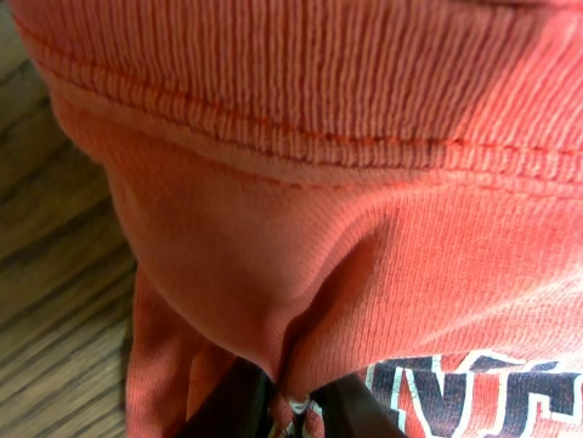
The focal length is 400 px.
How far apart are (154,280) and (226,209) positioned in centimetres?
2.7

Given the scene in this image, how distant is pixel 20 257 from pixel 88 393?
0.039 metres

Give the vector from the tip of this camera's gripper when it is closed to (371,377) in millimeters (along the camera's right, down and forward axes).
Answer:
(21, 8, 8)

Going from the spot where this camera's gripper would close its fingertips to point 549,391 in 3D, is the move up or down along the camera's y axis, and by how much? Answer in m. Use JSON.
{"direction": "down", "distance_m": 0.018}

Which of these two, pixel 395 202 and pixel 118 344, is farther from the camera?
pixel 118 344

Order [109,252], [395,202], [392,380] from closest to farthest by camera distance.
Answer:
[395,202]
[109,252]
[392,380]

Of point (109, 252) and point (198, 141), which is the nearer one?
point (198, 141)

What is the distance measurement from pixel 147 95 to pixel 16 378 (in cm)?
7.5

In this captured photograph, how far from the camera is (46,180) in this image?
76 mm

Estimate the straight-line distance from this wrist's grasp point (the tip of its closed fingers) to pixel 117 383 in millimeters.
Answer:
44

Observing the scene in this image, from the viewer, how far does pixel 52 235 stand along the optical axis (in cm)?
8.1

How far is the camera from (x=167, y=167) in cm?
6.8

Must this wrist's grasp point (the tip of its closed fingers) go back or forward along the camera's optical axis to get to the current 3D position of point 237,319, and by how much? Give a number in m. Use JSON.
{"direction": "back", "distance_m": 0.018}

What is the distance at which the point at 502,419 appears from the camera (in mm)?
118

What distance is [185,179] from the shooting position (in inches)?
2.67

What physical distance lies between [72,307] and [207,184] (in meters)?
0.048

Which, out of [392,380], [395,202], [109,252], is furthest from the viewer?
[392,380]

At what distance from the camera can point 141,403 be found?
0.327 feet

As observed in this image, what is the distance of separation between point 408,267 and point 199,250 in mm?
38

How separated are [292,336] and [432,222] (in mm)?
34

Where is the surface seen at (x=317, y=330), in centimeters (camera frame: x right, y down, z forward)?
(0.5, 2.1, 7.3)

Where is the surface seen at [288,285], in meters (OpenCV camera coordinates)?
(-0.001, 0.012, 0.071)

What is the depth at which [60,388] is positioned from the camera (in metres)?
0.094

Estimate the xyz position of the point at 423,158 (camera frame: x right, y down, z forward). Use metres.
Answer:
(0.020, -0.009, 0.059)

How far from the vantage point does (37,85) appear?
70 millimetres

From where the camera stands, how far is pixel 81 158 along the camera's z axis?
0.077 metres
